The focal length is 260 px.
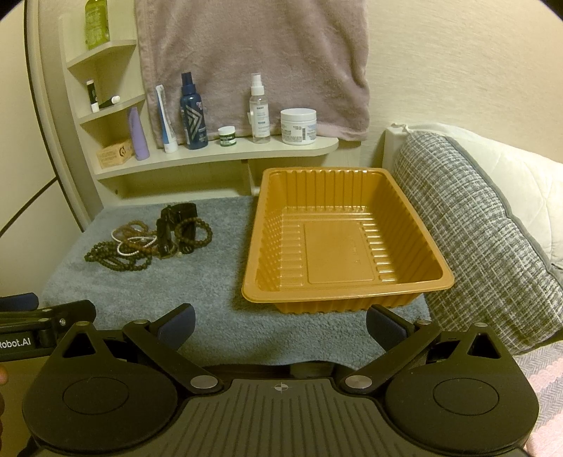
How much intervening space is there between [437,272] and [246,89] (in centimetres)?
43.0

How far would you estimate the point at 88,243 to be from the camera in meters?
0.41

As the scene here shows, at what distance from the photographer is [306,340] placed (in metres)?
0.27

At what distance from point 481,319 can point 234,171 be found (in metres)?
0.52

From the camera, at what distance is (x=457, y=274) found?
25.9cm

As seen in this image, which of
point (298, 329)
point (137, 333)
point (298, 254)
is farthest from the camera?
point (298, 254)

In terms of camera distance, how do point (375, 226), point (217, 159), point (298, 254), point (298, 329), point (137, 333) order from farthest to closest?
point (217, 159) → point (375, 226) → point (298, 254) → point (298, 329) → point (137, 333)

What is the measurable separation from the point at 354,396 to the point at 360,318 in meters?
0.24

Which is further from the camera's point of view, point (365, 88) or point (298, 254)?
point (365, 88)

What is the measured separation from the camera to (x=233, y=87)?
16.60 inches

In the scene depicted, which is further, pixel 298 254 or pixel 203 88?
pixel 203 88

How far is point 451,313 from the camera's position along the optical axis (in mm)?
259

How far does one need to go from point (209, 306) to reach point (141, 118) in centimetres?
42.6

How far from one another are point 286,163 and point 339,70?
214 millimetres

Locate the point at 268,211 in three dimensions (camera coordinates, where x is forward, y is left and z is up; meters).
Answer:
(0.349, 0.017, 0.043)

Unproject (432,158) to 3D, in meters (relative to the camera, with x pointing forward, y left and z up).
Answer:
(0.323, -0.221, 0.124)

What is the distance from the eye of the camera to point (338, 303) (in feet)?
0.87

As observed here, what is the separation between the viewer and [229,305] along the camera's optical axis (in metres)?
0.30

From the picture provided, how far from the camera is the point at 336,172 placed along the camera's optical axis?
1.380 feet

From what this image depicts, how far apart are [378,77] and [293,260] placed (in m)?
0.41

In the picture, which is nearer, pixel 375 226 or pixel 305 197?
pixel 375 226

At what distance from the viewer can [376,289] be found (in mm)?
230

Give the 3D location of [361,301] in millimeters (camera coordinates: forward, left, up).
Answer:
(261, -84, -60)
